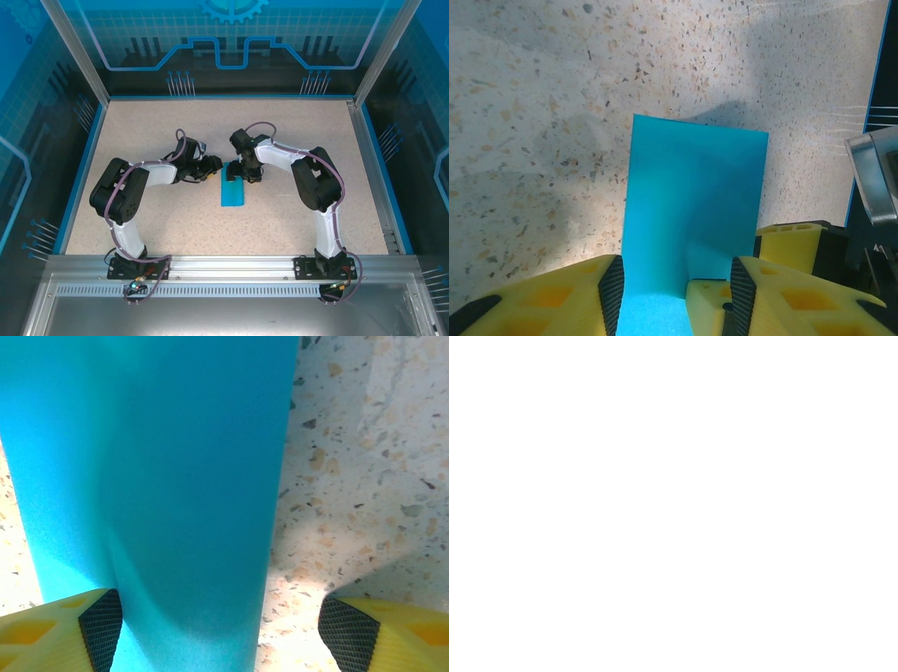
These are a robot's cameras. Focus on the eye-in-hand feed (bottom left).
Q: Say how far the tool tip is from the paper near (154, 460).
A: About 0.049 m
